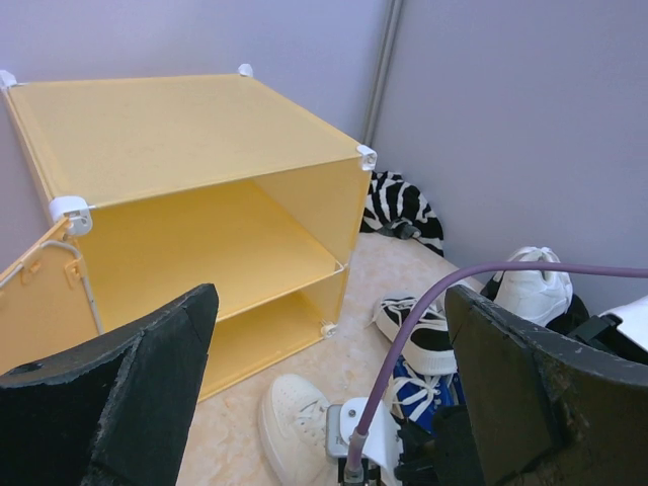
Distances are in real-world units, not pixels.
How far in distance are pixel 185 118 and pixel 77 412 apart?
1.649ft

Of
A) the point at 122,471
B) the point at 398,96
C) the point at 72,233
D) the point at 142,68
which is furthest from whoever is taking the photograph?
the point at 398,96

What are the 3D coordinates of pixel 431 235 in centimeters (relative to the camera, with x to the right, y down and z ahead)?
(26.5, -2.1, 102.2)

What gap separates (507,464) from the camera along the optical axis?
97 millimetres

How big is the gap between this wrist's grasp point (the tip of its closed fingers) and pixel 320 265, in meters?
0.47

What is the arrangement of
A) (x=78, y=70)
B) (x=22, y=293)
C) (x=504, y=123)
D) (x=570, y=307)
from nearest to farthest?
1. (x=22, y=293)
2. (x=78, y=70)
3. (x=570, y=307)
4. (x=504, y=123)

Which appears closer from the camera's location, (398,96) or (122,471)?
(122,471)

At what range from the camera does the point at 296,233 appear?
2.238 feet

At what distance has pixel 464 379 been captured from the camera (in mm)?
128

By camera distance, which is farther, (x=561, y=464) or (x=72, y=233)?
(x=72, y=233)

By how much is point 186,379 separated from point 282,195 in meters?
0.62

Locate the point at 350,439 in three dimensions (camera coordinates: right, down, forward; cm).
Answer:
(1.5, 13.8, 27.6)

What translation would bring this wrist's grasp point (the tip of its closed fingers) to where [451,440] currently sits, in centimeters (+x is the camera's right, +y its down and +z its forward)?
(7.6, 10.5, 9.7)

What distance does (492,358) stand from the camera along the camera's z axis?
0.10 metres

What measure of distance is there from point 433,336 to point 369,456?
0.33 meters

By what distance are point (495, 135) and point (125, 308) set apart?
0.78m

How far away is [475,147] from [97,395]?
36.61 inches

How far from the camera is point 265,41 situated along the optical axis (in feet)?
2.40

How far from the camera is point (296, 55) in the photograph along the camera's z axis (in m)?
0.79

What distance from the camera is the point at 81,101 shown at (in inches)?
19.95

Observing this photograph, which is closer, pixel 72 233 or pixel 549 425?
pixel 549 425

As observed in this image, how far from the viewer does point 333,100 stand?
934 mm

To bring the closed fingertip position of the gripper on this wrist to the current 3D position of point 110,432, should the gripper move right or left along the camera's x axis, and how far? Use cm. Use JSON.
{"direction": "left", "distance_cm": 4.5}

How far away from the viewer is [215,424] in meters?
0.56

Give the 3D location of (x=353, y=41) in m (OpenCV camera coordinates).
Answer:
(0.055, -0.454, 0.879)

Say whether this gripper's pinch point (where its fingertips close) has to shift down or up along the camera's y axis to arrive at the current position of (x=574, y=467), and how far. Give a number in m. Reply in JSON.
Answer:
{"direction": "down", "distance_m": 0.022}

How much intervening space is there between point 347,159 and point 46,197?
31.5 centimetres
